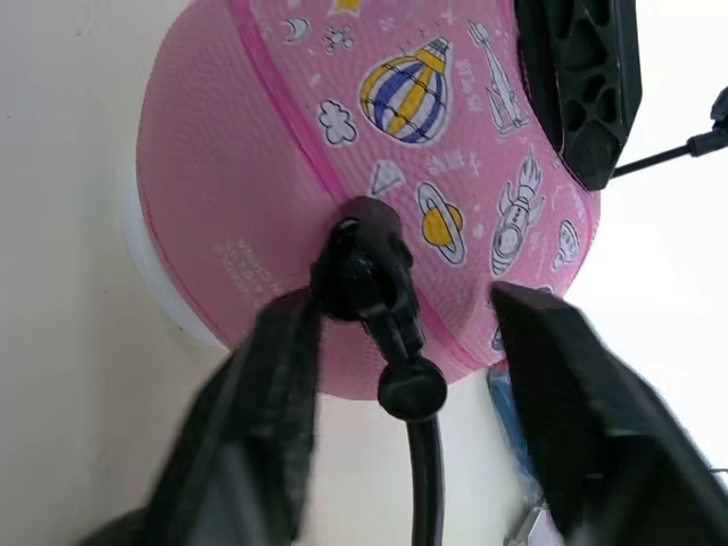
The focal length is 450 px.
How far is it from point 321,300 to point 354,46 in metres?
0.058

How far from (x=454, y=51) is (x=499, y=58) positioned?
14 millimetres

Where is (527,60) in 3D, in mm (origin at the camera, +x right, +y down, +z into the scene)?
(46, -58, 122)

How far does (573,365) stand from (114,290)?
0.509ft

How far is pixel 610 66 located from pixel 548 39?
0.059 ft

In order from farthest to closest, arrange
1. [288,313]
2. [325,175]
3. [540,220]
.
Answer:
[540,220] > [325,175] > [288,313]

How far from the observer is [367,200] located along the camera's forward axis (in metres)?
0.102

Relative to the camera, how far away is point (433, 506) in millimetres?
121

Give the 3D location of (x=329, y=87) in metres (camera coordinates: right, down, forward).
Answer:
(-0.008, -0.041, 0.099)

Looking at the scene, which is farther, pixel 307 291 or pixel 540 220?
pixel 540 220

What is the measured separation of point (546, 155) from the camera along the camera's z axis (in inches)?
4.88

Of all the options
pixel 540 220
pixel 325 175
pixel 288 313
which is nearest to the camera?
pixel 288 313

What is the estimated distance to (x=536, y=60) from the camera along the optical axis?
0.123 metres

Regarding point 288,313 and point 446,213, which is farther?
point 446,213

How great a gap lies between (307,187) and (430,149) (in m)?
0.031

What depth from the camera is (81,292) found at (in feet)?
0.494

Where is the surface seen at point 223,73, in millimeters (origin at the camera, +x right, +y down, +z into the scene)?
(-33, -46, 103)

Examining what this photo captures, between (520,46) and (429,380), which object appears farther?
(520,46)

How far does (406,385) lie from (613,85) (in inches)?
3.91

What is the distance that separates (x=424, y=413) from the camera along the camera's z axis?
9.6cm

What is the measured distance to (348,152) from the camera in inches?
3.94

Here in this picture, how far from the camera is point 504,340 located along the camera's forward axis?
0.298 ft

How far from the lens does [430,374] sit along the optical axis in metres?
0.093
